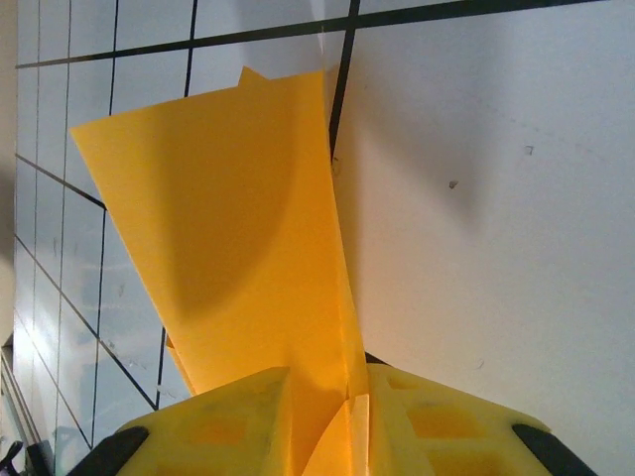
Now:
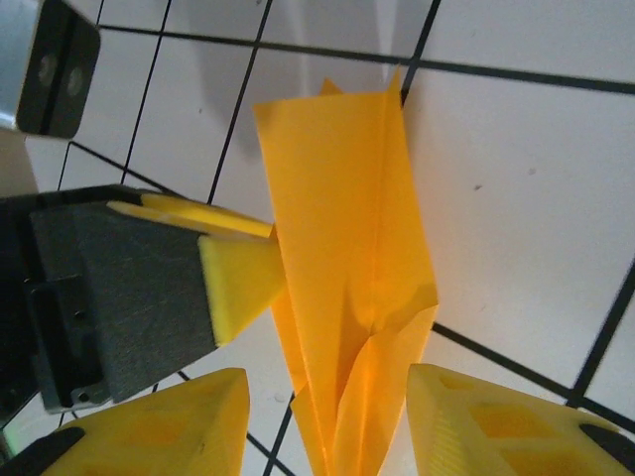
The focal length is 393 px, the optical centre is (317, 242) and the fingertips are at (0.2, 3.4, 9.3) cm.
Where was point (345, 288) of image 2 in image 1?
[287, 344]
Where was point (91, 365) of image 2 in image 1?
out of view
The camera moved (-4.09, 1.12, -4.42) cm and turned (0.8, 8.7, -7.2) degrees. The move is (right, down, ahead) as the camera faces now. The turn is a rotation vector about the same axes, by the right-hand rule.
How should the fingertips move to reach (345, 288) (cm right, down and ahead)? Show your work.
Same point in image 1: (287, 344)
Lens distortion: small
With the camera's turn undone = (287, 344) rotated by (-0.8, -8.7, 7.2) degrees = (212, 344)
Shift in x = 212 - 345 = -133 px
Pixels from centre = 212 - 317 = -105 px
Depth = (focal length * move right - pixels from centre * move ahead) / shift = (393 * (-4.09) - (-105) * (-4.42)) / (-133) = (-1607.37 - 464.1) / (-133) = -2071.47 / (-133) = 15.6 cm
Right of the camera = (x - centre x) * depth / focal length = (345 - 317) * 15.6 / 393 = 1.1 cm
Down from the camera = (y - centre y) * depth / focal length = (288 - 242) * 15.6 / 393 = 1.8 cm
Offset = (right, down, depth) - fingertips = (1.1, 1.8, 15.6) - (0.2, 3.4, 9.3) = (0.9, -1.6, 6.3) cm
Is that point where the fingertips would close? no
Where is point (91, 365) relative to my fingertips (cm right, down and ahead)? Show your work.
Same point in image 1: out of view, so can't triangulate
Depth by eye ≈ 12.1 cm
Right of the camera = (x - centre x) * depth / focal length = (91 - 317) * 12.1 / 393 = -7.0 cm
Down from the camera = (y - centre y) * depth / focal length = (365 - 242) * 12.1 / 393 = 3.8 cm
Offset = (right, down, depth) - fingertips = (-7.0, 3.8, 12.1) - (0.2, 3.4, 9.3) = (-7.2, 0.4, 2.8) cm
Is that point where the fingertips would close? no
